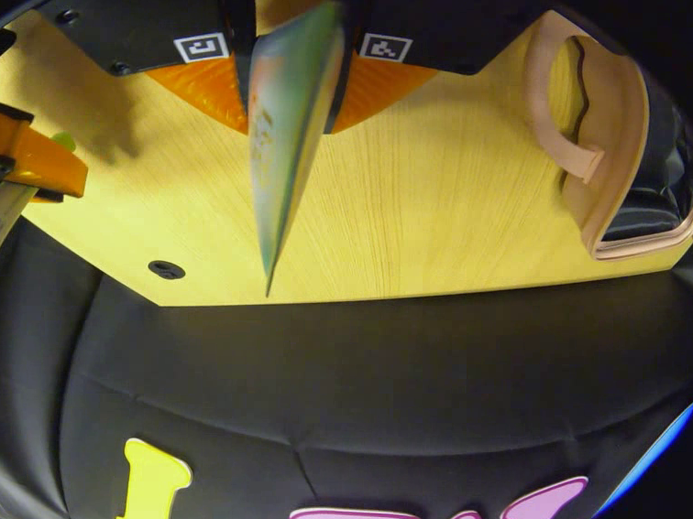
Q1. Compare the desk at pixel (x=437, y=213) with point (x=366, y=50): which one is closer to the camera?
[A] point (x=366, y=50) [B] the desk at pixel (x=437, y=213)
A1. A

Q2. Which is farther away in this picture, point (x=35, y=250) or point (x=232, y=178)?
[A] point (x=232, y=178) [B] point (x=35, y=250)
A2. B

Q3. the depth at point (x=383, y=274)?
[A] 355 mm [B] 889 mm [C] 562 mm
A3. A

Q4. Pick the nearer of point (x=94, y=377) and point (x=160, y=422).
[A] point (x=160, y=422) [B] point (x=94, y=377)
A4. A

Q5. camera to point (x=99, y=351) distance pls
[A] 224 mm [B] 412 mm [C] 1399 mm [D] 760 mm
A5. B

